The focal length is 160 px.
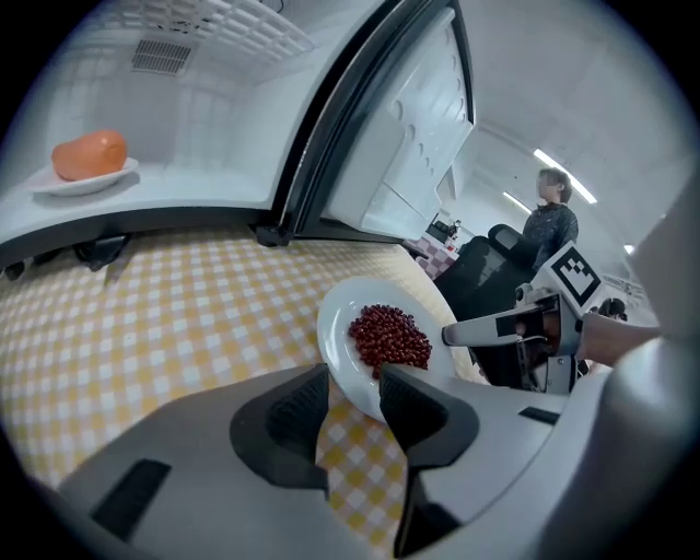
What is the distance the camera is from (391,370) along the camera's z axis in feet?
0.319

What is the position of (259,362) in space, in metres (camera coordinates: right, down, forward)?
(-0.066, 0.057, 0.102)

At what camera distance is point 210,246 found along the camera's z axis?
0.160 metres

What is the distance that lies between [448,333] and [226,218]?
28.4 cm

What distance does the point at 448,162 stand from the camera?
356mm

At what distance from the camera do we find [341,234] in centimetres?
25.8

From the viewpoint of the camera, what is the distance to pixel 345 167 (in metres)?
0.174

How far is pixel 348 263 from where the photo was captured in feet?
0.918

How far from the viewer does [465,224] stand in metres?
4.564

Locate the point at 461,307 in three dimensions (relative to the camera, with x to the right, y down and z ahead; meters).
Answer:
(0.631, 0.150, 0.859)

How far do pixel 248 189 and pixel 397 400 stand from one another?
0.881ft

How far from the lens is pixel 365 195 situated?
0.568ft

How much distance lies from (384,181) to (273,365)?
206 mm

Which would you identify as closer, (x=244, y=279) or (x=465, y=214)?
(x=244, y=279)

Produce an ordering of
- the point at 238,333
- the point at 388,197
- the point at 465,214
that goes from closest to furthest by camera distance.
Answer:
the point at 238,333, the point at 388,197, the point at 465,214

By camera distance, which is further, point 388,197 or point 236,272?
point 388,197

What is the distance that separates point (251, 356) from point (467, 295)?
1059 mm
